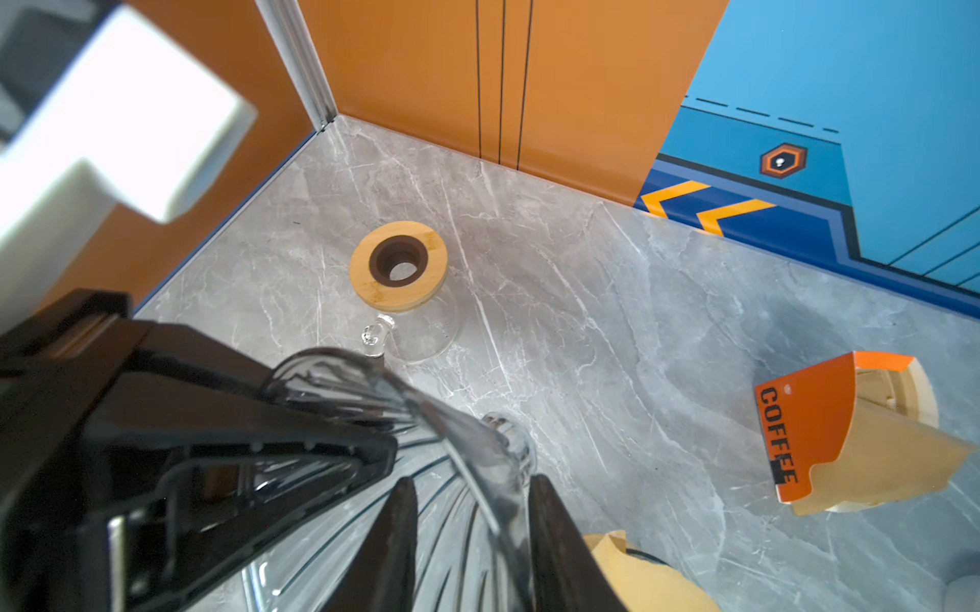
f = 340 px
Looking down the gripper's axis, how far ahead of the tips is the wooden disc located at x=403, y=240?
28.5 cm.
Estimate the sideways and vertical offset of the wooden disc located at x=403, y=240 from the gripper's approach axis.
Left: 7.5 cm, down: 2.6 cm.
